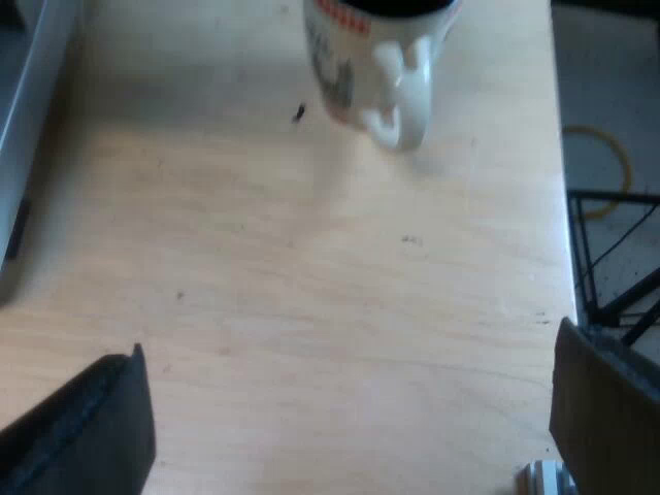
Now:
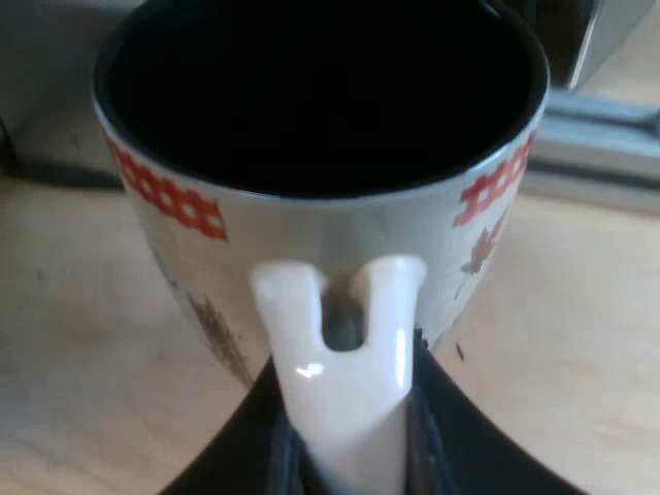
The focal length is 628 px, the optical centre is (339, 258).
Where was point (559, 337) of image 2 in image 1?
[443, 50]
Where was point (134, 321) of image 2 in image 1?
[214, 67]
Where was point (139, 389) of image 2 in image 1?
[234, 101]
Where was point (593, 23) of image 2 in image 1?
out of view
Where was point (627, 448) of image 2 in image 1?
[478, 97]
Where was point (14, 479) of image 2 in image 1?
[188, 149]
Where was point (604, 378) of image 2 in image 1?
[466, 68]
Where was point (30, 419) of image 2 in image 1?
[181, 122]
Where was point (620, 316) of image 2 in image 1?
[473, 35]
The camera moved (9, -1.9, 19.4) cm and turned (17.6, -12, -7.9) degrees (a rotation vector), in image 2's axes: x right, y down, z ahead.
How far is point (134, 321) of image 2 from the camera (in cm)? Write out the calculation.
Same point in image 1: (214, 67)
Lens distortion: small
Corrected for the turn = (214, 67) rotated by (-17.6, 12, 7.9) degrees = (363, 261)
Parallax in x = 363 − 134 = 229 px
Pixels from centre = 363 − 339 = 24 px
Depth = (focal length × move right − pixels from centre × move ahead) / parallax = (628 × 9 − 24 × 19.4) / 229 = (5652 − 465.6) / 229 = 5186.4 / 229 = 22.6 cm
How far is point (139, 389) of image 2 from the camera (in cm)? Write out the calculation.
Same point in image 1: (234, 101)
Lens distortion: small
Corrected for the turn = (234, 101) rotated by (-17.6, 12, 7.9) degrees = (377, 294)
Parallax in x = 377 − 139 = 238 px
Pixels from centre = 377 − 339 = 38 px
Depth = (focal length × move right − pixels from centre × move ahead) / parallax = (628 × 9 − 38 × 19.4) / 238 = (5652 − 737.2) / 238 = 4914.8 / 238 = 20.7 cm
